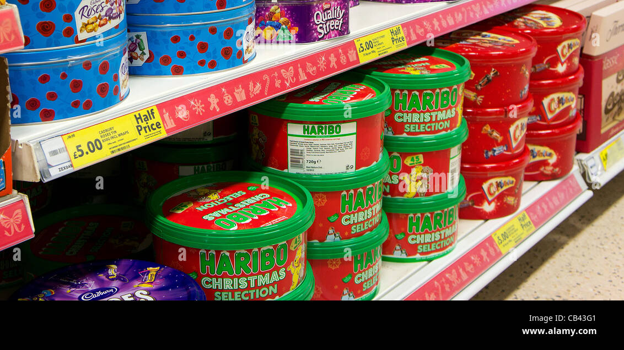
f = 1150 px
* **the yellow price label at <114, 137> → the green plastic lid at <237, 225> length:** 0.8 ft
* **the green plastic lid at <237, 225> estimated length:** 0.8 ft
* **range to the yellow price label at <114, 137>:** 4.6 ft
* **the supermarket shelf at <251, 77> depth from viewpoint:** 5.2 ft
